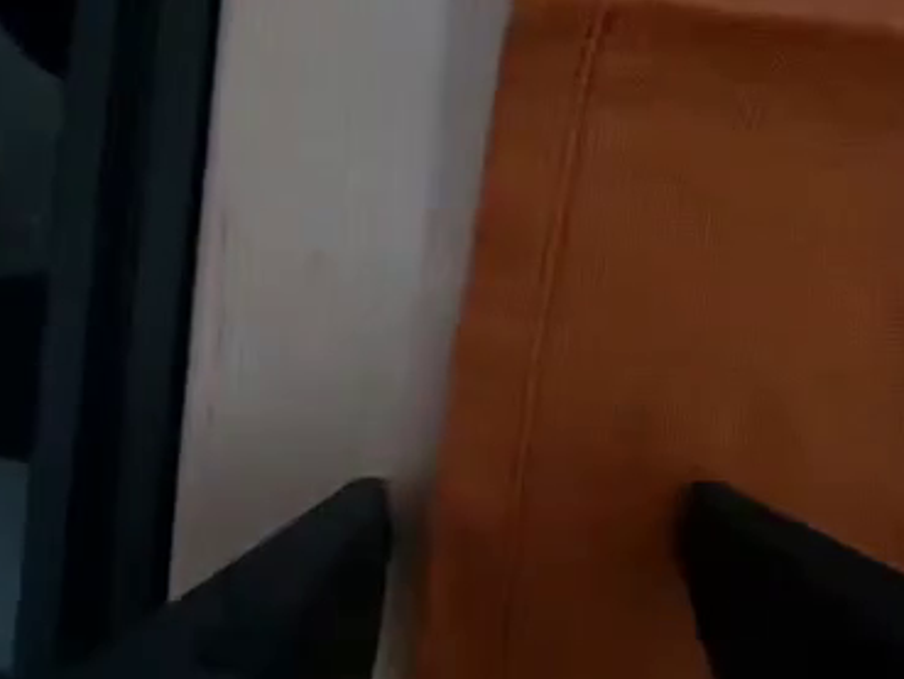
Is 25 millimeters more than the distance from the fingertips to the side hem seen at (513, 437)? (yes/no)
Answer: yes
